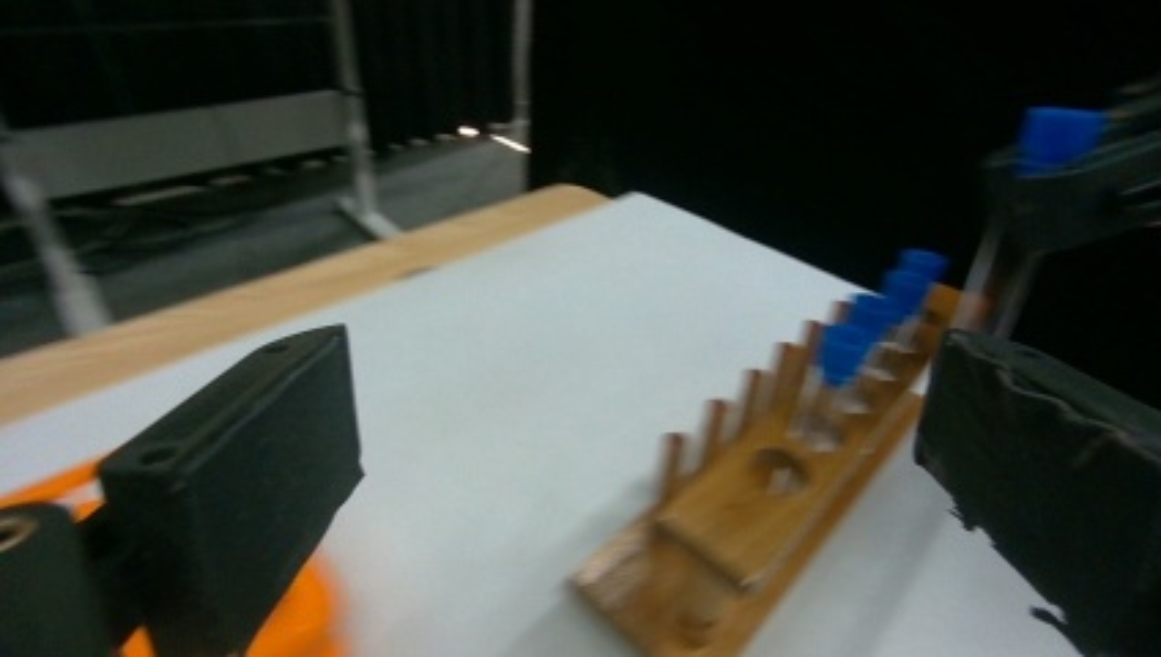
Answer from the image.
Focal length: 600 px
After mirroring the image left-to-right, would the blue cap at (844, 349) sit to the right or left of the blue stopper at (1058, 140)?
(A) left
(B) right
B
So that the arms' paths don't cross, which object should the right-hand arm in the image handle, the blue cap at (844, 349) or the blue stopper?
(A) the blue cap
(B) the blue stopper
B
